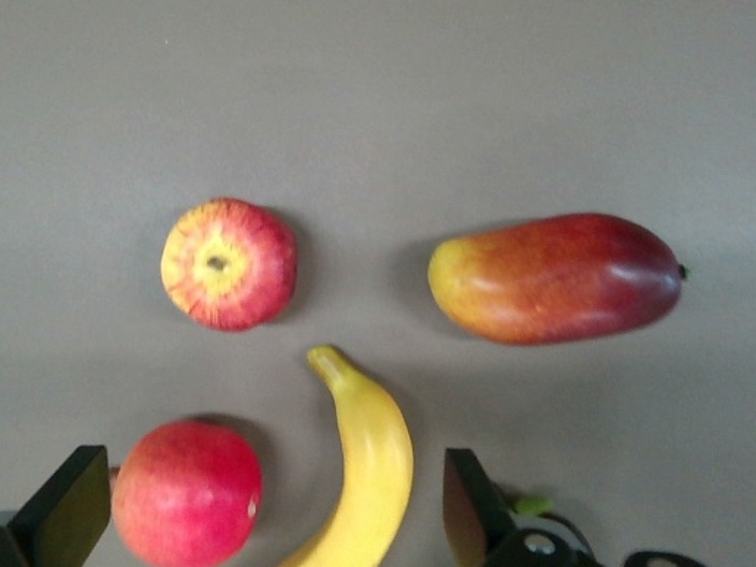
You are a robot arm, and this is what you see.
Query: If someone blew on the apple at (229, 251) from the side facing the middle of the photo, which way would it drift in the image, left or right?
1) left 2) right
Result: 1)
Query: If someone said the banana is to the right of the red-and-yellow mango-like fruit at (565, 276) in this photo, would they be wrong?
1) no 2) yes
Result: 2)
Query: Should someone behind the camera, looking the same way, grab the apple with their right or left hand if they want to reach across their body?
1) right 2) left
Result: 1)
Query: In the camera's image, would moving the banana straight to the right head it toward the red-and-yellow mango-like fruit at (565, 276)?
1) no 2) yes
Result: 2)
